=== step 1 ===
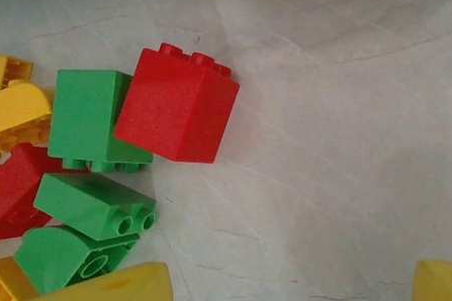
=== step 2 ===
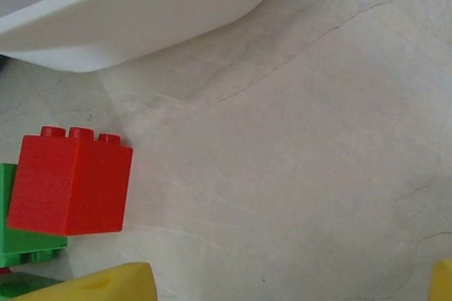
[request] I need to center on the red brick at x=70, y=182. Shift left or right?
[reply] left
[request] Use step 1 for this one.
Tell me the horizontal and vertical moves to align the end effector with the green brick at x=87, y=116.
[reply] 8.4 centimetres to the left / 0.6 centimetres up
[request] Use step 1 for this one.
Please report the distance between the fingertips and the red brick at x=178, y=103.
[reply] 8.6 centimetres
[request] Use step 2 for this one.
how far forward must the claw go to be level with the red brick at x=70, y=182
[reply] 6.0 centimetres
